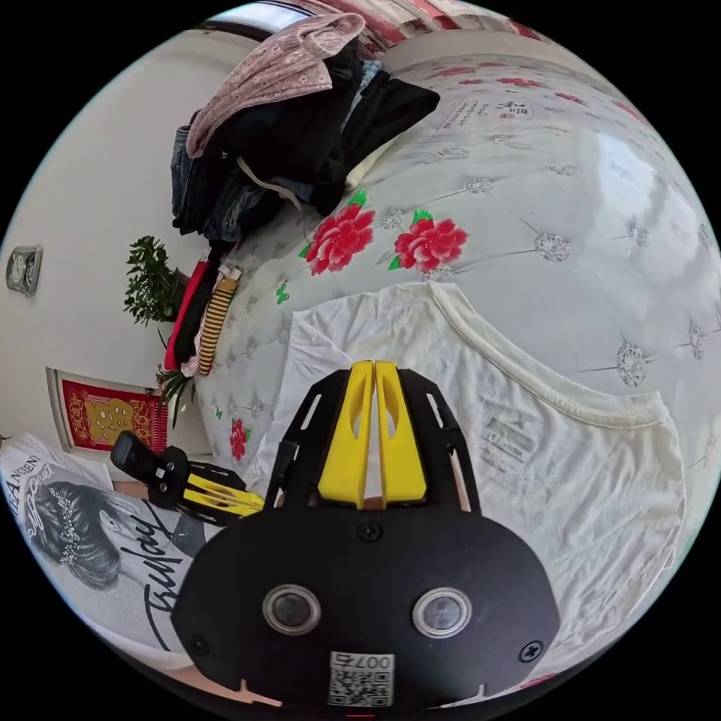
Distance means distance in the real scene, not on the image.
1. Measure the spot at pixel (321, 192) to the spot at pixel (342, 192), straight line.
Somewhere around 3.9 centimeters.
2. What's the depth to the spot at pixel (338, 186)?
Close to 29.2 centimeters.
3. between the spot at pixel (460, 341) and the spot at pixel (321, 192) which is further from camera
My answer is the spot at pixel (321, 192).
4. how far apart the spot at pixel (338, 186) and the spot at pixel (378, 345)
I'd say 31.4 centimeters.
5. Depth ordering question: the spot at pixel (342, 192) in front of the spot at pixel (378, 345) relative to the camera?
no
